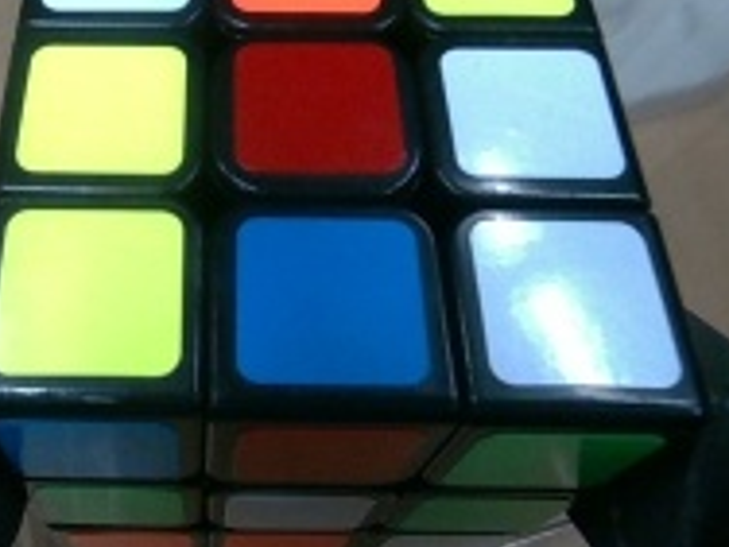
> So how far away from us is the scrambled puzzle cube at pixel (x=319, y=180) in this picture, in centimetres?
7.5
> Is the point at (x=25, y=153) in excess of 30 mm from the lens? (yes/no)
yes
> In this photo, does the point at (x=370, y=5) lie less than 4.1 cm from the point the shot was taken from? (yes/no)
no
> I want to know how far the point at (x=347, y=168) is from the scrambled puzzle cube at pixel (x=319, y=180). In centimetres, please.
0.3
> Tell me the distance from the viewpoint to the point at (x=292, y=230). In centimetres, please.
7.3
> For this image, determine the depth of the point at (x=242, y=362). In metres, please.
0.066
